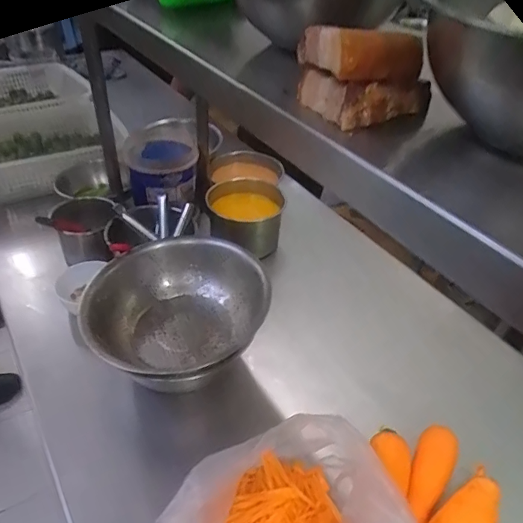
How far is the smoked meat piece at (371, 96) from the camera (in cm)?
30.4
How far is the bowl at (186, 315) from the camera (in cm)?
68.2
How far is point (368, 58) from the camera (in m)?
0.27
